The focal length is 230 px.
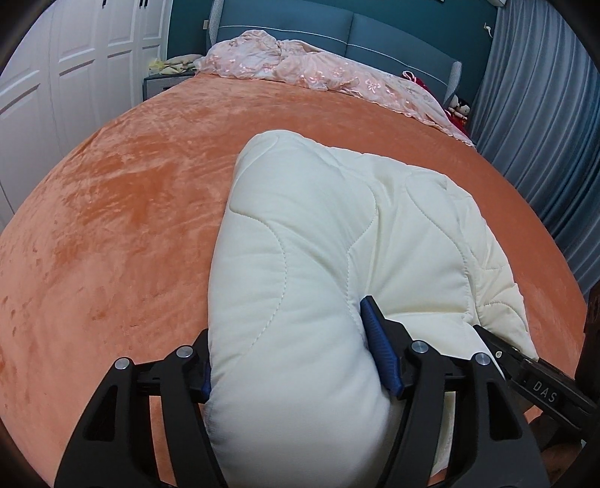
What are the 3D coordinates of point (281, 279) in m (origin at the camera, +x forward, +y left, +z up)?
(0.098, 0.008, -0.015)

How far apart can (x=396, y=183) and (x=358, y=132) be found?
0.466m

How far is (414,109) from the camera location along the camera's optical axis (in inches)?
42.42

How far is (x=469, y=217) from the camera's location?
0.188m

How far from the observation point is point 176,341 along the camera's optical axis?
0.151m

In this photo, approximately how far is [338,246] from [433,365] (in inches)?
3.15

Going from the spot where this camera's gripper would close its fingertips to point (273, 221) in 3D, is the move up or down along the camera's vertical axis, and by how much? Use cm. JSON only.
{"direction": "up", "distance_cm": 4.7}

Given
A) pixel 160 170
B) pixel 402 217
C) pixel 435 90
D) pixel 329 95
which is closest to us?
pixel 402 217

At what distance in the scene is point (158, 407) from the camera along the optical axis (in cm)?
11.1

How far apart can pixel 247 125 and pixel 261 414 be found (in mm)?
519

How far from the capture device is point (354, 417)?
6.5cm

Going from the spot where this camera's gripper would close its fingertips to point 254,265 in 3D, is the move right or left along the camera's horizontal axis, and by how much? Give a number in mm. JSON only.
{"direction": "left", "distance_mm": 21}

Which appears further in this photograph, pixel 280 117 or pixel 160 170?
pixel 280 117

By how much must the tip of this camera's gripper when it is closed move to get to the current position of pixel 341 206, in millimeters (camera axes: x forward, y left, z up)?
(16, -27, 59)

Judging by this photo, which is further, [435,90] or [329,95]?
[435,90]

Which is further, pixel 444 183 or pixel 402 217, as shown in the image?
pixel 444 183

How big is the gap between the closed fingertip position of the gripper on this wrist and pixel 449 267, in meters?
0.110

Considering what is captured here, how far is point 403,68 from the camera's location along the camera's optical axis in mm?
1190

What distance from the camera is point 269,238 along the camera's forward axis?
0.111 m

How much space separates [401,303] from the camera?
5.13 inches

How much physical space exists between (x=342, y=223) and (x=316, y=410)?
104 mm

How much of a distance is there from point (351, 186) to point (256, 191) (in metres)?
0.073

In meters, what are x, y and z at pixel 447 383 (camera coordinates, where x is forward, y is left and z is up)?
(0.060, -0.053, -0.050)

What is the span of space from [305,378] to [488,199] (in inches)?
29.37

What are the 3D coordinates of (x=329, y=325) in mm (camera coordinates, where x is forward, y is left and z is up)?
(90, -12, -32)

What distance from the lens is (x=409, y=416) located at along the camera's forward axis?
0.045 meters

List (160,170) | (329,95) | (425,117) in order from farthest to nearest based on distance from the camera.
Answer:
(425,117)
(329,95)
(160,170)
